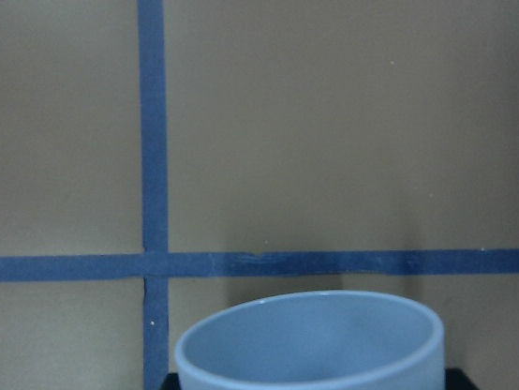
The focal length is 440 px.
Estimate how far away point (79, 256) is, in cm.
17.2
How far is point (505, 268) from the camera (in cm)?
17.4
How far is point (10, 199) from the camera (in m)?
0.171
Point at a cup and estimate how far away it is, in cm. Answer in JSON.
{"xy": [326, 369], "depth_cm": 16.1}
